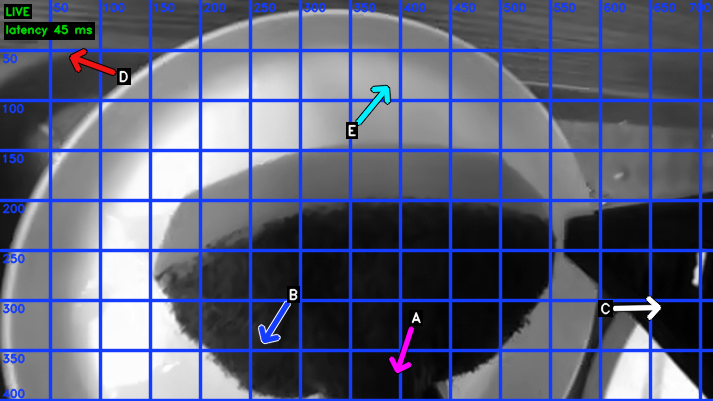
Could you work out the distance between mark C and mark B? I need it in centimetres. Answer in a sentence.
That's roughly 13.2 centimetres.

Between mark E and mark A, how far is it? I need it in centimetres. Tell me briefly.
Best guess: 11.3 centimetres.

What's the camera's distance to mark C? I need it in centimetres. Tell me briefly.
Estimated at 14.7 centimetres.

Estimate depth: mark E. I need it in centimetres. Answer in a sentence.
The depth is 16.5 centimetres.

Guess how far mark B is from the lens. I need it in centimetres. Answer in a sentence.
Mark B sits about 6.8 centimetres away.

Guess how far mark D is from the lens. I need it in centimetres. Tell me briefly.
Estimated at 13.9 centimetres.

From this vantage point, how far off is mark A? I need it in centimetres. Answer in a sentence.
The depth is 6.9 centimetres.

